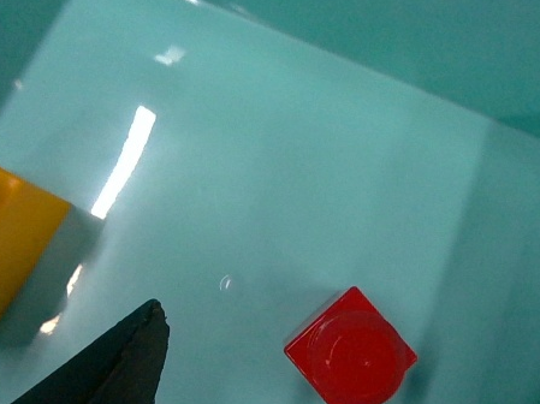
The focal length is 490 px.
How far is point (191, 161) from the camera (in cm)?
19.3
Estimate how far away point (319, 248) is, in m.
0.190
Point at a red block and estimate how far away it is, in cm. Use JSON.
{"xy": [350, 355], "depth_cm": 13.0}
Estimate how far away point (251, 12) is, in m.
0.198
